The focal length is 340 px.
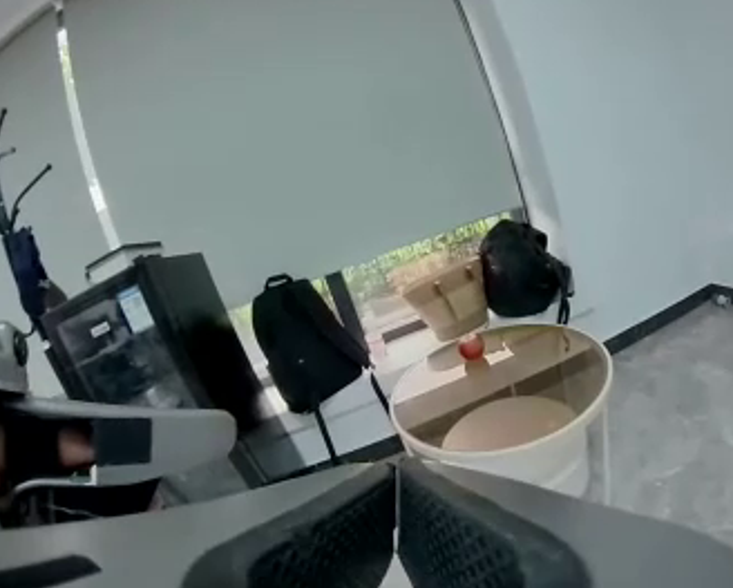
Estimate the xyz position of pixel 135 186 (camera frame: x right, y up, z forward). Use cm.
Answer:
(-99.8, 45.7, 129.3)

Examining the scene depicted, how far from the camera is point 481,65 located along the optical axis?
1.291 metres

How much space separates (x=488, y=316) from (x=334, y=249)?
2.341 ft

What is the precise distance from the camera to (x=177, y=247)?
1.358 metres

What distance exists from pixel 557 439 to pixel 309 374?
2.890ft

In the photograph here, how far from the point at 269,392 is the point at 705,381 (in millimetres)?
1769

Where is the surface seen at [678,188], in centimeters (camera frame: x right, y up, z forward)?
(151.7, 52.7, 123.7)

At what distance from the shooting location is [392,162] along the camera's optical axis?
4.448 ft

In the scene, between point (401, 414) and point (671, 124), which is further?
point (671, 124)

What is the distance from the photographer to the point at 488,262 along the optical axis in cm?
128.8

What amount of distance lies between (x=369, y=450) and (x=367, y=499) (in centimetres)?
142.4

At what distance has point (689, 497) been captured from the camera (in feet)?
2.064

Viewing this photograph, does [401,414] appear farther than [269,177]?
No

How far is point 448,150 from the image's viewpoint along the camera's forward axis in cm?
136.0

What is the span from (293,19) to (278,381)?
4.866 feet

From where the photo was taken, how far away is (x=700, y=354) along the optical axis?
108.8 cm

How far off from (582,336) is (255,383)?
3.685ft

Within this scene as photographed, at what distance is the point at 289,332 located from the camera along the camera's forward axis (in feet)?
4.170

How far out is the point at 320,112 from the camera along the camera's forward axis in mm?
1296

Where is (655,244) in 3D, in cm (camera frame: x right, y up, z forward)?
(137.5, 24.1, 128.8)
